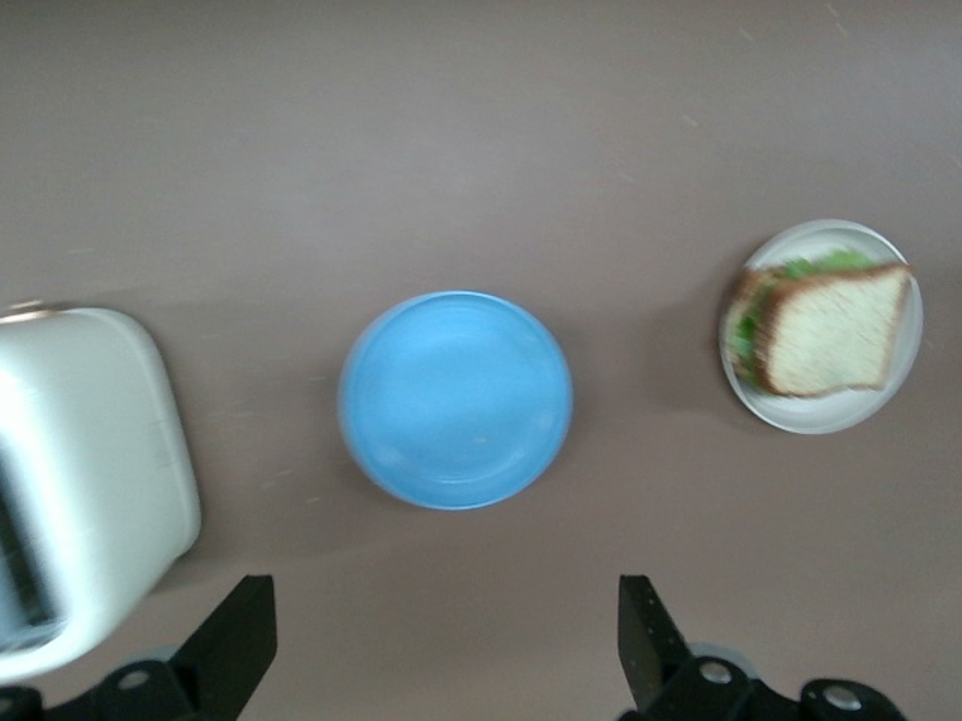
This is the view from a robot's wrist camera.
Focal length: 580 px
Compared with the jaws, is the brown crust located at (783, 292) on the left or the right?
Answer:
right
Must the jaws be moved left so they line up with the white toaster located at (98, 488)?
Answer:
Yes.
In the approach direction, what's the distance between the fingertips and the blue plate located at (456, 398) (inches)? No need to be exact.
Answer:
15
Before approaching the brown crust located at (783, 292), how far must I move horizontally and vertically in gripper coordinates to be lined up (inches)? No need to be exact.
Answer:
10 right, then 4 up
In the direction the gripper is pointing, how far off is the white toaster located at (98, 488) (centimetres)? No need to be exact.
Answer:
21
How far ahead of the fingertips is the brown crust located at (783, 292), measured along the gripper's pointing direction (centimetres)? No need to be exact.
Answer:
32
